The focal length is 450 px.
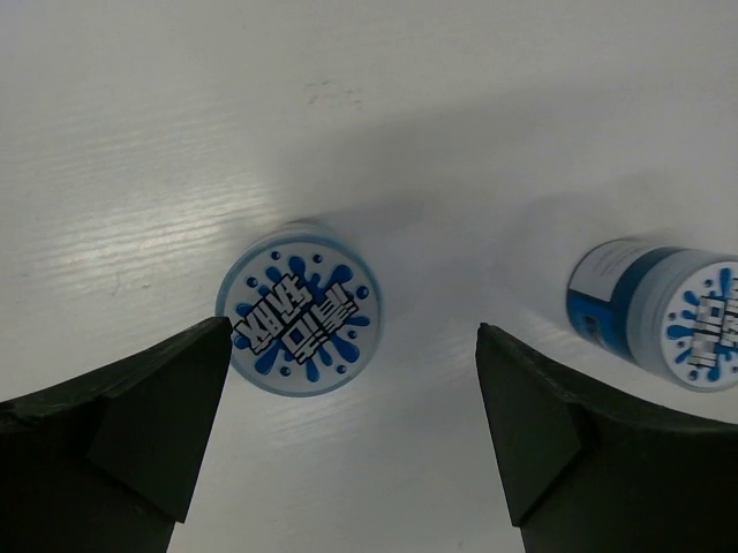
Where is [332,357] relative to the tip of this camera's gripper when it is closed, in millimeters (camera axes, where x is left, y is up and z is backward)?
(8, -13, -25)

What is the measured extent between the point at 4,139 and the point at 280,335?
0.531ft

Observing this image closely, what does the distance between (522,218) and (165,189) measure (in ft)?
0.611

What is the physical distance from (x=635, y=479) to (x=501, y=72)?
0.222 m

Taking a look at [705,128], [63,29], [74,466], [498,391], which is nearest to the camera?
[74,466]

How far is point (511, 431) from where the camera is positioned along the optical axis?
111 mm

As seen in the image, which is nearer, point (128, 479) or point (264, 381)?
point (128, 479)

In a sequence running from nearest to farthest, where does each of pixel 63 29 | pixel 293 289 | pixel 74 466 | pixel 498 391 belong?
pixel 74 466 → pixel 498 391 → pixel 293 289 → pixel 63 29

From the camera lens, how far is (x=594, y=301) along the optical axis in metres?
0.236

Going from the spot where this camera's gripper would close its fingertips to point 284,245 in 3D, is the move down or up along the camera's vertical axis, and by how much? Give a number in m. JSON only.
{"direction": "up", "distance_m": 0.029}

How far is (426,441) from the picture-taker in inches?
10.40

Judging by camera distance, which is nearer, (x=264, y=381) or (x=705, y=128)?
(x=264, y=381)

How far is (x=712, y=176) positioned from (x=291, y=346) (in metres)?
0.261

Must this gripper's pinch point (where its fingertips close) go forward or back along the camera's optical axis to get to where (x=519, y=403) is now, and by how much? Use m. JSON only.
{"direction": "back", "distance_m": 0.044}

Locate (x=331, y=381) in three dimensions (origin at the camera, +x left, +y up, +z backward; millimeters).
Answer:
(15, -39, -176)

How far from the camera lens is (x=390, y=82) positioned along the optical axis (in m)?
0.226

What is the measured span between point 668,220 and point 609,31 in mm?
111

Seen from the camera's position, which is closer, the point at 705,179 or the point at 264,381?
the point at 264,381

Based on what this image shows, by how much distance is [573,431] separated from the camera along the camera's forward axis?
0.078 meters

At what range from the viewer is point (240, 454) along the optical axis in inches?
9.77

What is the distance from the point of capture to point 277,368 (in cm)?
17.2

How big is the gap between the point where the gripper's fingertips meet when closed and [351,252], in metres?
0.033

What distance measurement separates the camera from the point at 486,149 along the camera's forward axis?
9.41 inches

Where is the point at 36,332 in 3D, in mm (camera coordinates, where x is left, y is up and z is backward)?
(164, -26, -221)

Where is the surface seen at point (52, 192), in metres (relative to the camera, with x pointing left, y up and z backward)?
(0.149, 0.041, -0.211)

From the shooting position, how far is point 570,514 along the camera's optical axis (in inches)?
3.14

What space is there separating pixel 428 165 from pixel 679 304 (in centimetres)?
13.2
